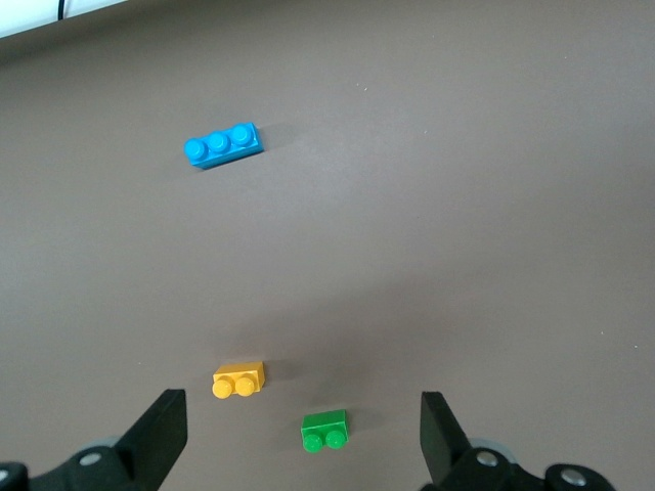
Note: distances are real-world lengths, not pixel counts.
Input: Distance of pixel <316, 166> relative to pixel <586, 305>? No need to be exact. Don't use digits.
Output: forty-three centimetres
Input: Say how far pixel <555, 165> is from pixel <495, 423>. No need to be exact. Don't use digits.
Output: thirty-eight centimetres
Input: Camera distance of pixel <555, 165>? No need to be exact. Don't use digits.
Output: fifty-five centimetres
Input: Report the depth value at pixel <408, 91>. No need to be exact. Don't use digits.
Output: fifty-five centimetres
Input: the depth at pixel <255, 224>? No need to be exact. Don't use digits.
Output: fifty-seven centimetres
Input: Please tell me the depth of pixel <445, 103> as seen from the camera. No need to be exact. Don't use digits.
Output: fifty-five centimetres
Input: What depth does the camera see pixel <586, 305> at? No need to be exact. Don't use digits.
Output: fifty-six centimetres
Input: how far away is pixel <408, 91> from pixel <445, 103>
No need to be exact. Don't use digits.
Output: five centimetres
